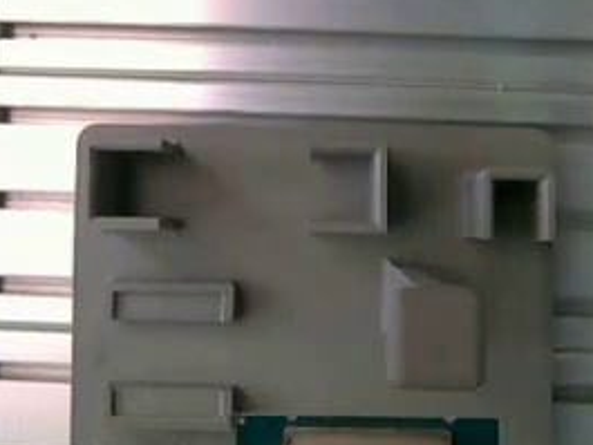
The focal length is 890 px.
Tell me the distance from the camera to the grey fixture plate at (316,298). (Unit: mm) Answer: 405 mm
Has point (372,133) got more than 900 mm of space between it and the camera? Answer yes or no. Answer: No
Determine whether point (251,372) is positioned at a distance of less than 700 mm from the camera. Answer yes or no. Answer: Yes
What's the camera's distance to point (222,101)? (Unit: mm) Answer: 412 mm
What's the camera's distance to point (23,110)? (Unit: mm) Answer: 420 mm
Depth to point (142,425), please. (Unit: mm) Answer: 398 mm
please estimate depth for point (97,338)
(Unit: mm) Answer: 409 mm
